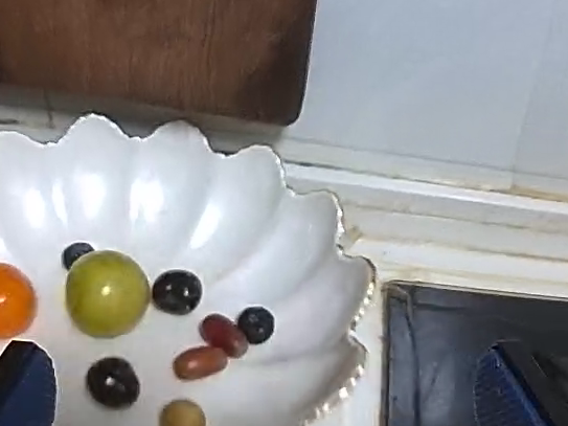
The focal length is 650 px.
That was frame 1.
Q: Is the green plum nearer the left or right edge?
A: left
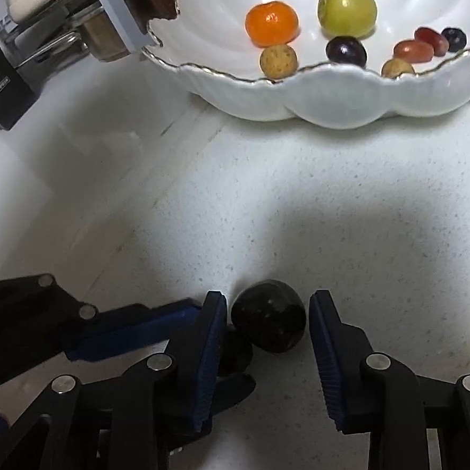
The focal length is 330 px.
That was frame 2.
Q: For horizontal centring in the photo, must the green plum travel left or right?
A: left
